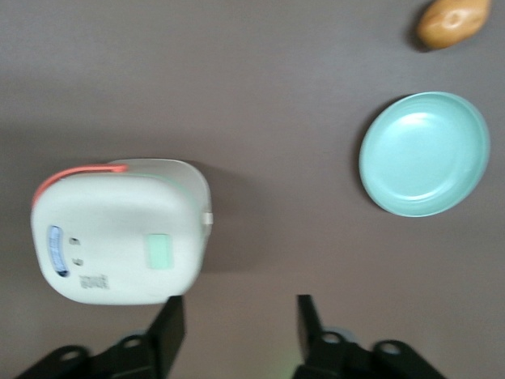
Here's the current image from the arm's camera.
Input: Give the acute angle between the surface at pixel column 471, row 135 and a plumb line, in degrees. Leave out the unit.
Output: 67
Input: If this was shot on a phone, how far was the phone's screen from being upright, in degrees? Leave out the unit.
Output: 75
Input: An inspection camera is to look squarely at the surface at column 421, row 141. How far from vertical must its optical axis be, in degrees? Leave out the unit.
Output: 1
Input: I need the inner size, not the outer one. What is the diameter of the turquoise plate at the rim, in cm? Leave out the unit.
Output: 19
